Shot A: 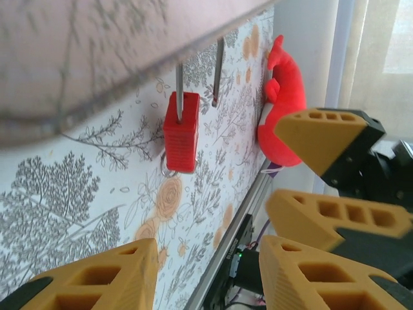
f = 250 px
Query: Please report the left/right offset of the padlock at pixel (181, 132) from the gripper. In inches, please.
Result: 0.7 inches to the left
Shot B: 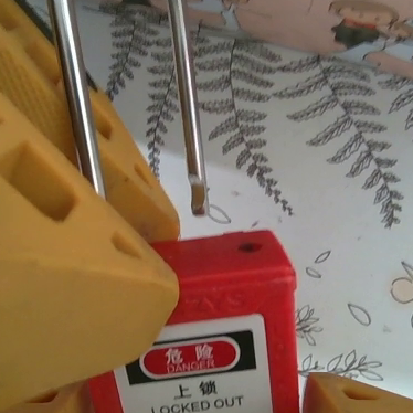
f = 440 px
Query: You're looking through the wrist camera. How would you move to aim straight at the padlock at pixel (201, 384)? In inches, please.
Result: 0.0 inches to the right and 0.6 inches up
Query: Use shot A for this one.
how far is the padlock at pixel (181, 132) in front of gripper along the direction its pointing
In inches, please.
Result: around 3.3 inches
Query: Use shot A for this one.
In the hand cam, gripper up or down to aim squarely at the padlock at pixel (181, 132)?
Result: up
